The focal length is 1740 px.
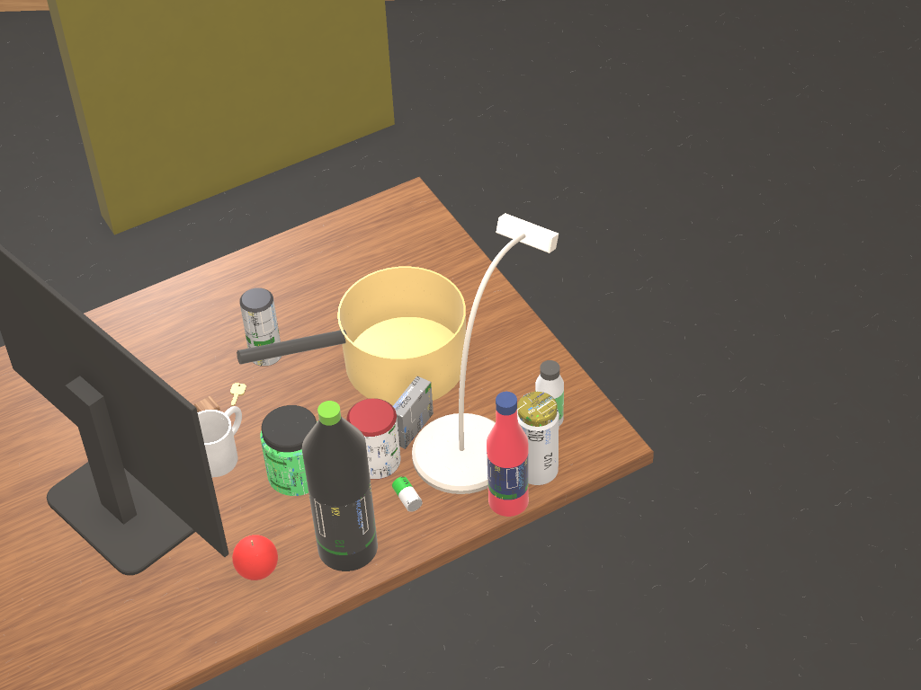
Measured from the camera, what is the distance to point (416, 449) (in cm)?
265.5

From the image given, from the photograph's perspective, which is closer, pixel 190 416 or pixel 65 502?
pixel 190 416

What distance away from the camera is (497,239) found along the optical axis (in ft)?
14.245

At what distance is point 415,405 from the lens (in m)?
2.651

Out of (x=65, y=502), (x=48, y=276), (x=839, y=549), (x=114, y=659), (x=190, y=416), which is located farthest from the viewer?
(x=48, y=276)

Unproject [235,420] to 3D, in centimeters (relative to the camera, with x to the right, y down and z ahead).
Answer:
(-34.7, 11.7, 268.7)

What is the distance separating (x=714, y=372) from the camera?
13.188ft

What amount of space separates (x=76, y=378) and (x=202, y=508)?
0.863ft

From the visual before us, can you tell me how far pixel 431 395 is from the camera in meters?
2.690

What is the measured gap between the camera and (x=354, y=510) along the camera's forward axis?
2.432 meters

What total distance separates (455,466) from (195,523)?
1.385ft

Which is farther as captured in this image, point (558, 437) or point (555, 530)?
point (555, 530)

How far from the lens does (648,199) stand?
174.05 inches

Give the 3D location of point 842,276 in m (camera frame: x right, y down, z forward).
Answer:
(0.922, -0.166, 4.215)

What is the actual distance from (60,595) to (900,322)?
90.64 inches

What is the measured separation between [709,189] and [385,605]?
147.8 centimetres

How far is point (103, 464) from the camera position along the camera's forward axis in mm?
2491
